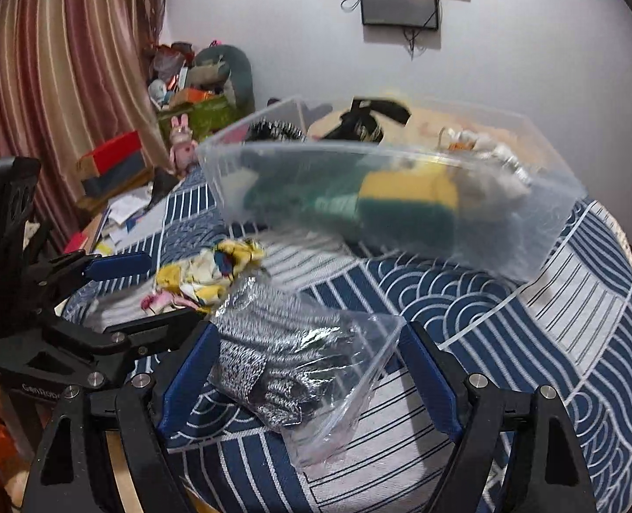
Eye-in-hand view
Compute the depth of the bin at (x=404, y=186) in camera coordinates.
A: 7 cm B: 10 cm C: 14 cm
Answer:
C
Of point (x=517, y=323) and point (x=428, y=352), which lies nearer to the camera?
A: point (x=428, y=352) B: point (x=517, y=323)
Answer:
A
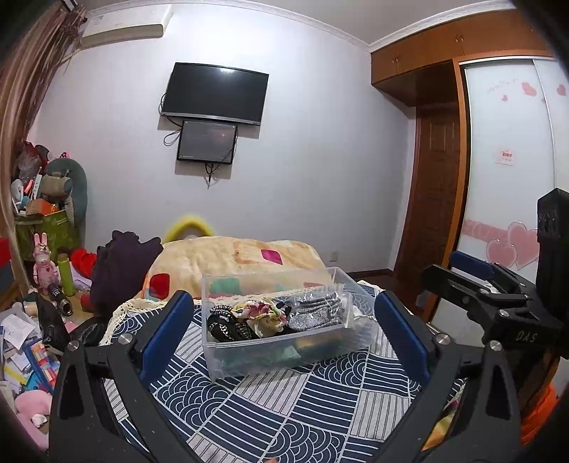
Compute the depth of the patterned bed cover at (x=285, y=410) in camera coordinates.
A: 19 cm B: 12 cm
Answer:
A
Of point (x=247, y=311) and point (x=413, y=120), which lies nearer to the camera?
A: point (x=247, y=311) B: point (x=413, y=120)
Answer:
A
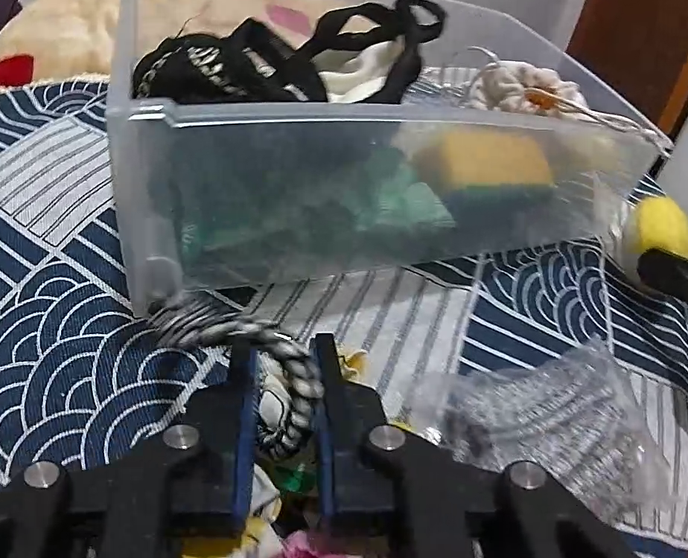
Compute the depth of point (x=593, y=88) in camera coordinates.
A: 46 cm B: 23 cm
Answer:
B
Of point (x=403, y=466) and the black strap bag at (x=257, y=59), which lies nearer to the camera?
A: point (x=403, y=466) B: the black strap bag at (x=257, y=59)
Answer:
A
